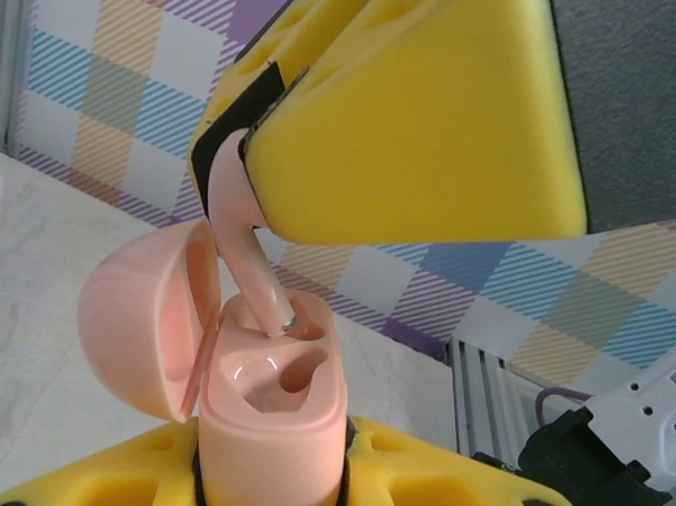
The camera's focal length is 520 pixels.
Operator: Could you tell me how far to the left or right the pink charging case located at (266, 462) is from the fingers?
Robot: About 0.1 cm to the left, I think.
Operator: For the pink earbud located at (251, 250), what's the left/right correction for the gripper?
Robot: Estimate: 0.3 cm to the left.
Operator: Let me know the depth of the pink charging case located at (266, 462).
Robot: The pink charging case located at (266, 462) sits about 6.3 cm away.
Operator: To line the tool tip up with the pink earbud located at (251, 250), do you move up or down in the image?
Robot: Camera frame says up.
